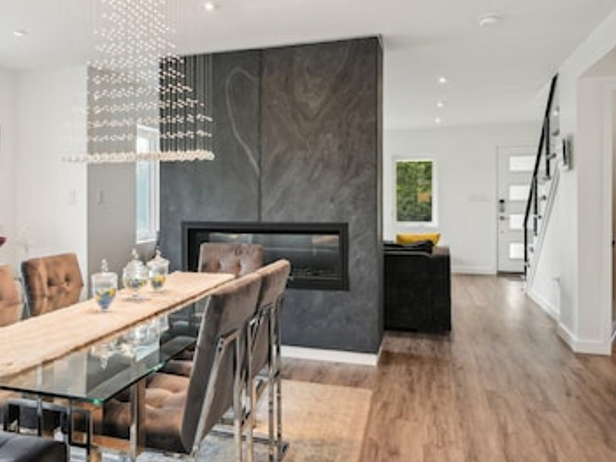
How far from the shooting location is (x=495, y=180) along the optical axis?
976cm

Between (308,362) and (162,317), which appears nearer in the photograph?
(162,317)

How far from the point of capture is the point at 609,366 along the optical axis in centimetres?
449

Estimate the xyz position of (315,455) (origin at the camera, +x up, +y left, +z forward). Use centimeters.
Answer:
(-110, -2, 276)

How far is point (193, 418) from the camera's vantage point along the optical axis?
178cm

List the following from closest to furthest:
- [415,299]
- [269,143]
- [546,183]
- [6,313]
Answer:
1. [6,313]
2. [269,143]
3. [415,299]
4. [546,183]

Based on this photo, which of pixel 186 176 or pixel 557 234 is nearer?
pixel 186 176

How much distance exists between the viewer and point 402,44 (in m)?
4.52

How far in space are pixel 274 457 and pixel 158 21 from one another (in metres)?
2.84

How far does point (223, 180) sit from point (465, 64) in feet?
8.45

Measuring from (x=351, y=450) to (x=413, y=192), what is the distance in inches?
303

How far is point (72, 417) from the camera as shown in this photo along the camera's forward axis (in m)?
1.84

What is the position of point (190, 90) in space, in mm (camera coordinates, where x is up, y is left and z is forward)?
(1241, 1045, 4616)

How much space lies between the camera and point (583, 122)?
190 inches

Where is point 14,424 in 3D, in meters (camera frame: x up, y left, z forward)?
(-0.72, 1.10, 1.95)

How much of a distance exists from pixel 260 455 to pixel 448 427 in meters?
1.11

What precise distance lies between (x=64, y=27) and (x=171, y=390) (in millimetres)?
2840

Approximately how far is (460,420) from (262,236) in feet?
6.85

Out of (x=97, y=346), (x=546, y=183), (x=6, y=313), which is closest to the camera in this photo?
(x=97, y=346)

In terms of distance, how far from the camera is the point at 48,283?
2782 millimetres

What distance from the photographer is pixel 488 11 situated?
374cm

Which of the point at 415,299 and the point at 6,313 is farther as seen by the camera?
the point at 415,299

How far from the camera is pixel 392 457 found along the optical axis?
2796 millimetres
